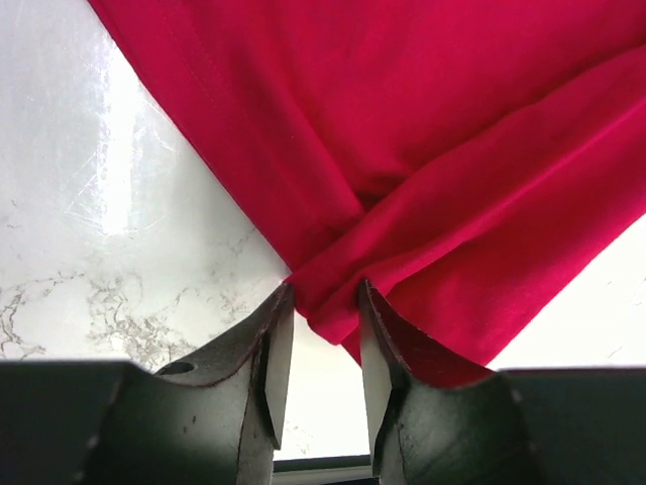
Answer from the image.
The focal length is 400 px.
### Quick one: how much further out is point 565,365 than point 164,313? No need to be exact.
0.09 m

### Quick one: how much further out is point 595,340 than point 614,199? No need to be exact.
0.09 m

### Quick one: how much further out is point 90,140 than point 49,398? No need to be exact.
0.09 m

